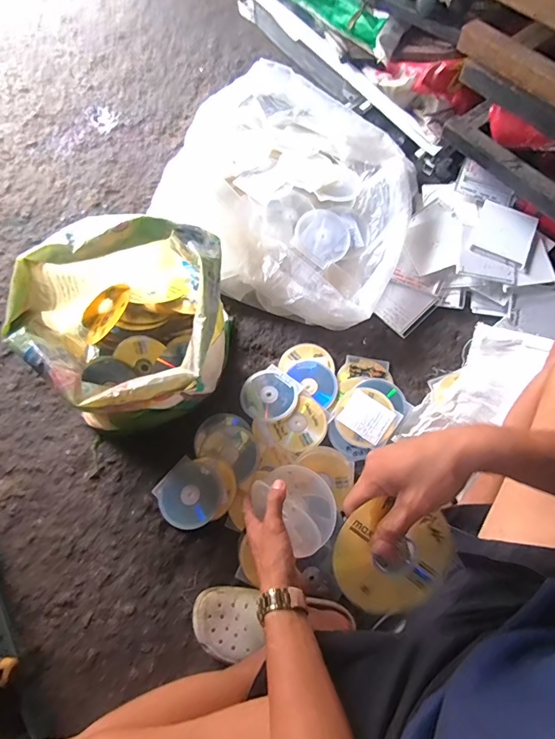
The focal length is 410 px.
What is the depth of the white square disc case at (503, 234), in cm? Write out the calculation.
Opposite edges: (473, 227), (531, 248)
Physical size ≈ 14.0 cm
Size in the image = √((531 - 473)² + (248 - 227)²) = 62 px
Depth = focal length · physical size / size in the image = 410 · 14.0 / 62 = 92.6 cm
